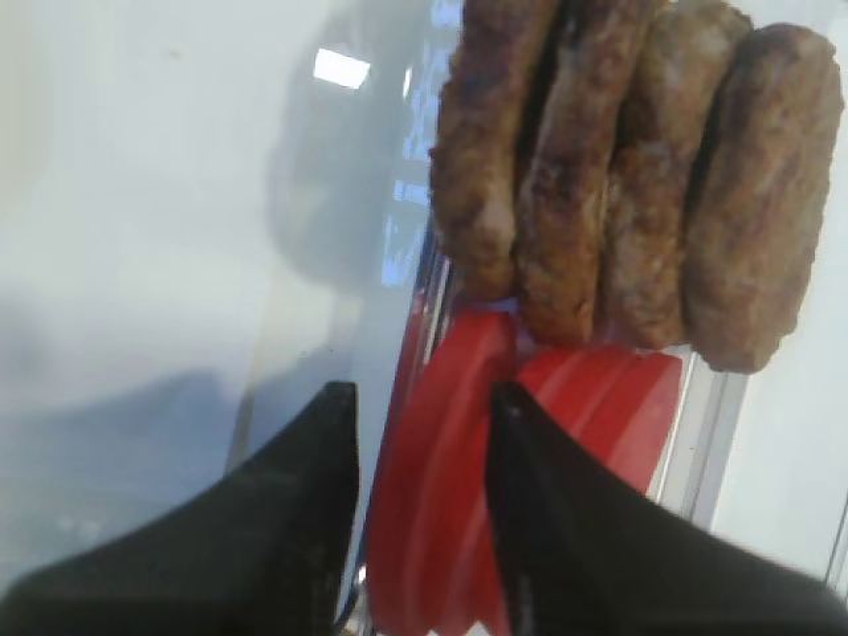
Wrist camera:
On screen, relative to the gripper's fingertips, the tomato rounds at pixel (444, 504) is lower.
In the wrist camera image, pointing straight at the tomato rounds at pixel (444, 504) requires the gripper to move down.
